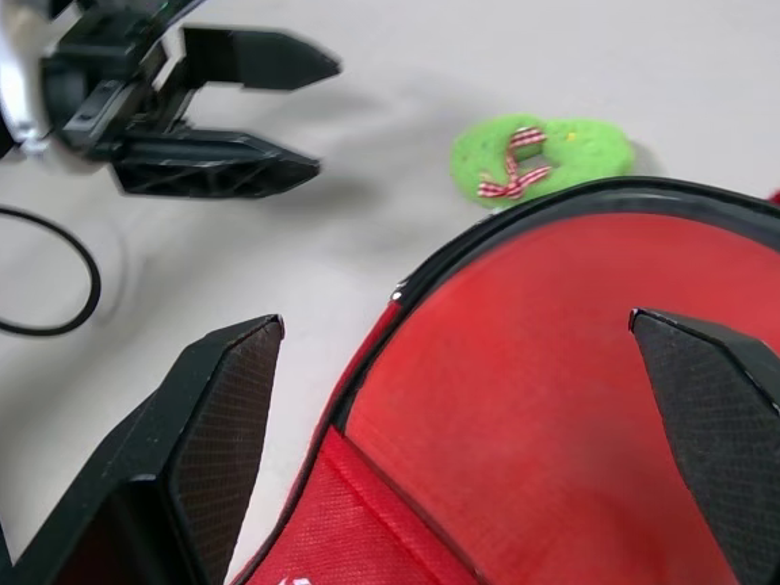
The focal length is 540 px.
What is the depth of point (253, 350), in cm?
8.9
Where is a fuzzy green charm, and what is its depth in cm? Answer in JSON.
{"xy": [504, 156], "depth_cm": 25.2}
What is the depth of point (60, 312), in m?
0.32
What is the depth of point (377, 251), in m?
0.27
